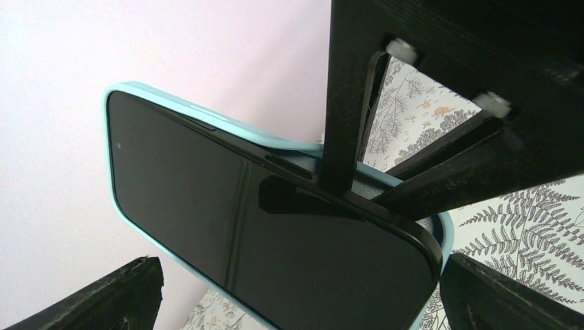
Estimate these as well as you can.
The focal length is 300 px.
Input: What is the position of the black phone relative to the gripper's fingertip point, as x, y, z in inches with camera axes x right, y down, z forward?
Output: (0.4, 0.1, 0.6)
